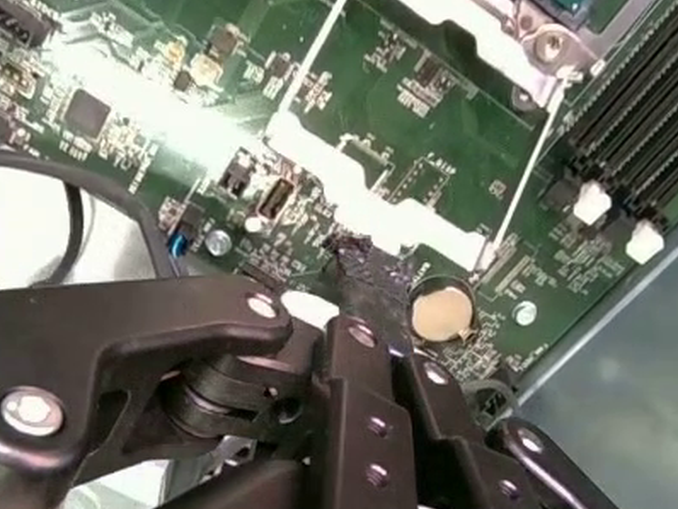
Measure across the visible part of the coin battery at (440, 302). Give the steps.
Physical size ≈ 2.2 cm
Opposite edges: (437, 276), (445, 340)
Size in the image = sqrt((445 - 437)^2 + (340 - 276)^2) = 64 px
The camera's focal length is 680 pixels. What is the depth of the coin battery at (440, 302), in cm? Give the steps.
Distance from the camera = focal length * physical size / size in the image = 680 * 2.2 / 64 = 23.4 cm
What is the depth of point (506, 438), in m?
0.118
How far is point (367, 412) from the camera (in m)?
0.096
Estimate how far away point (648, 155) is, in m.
0.187
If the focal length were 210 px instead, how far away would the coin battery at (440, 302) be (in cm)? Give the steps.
Distance from the camera = focal length * physical size / size in the image = 210 * 2.2 / 64 = 7.2 cm
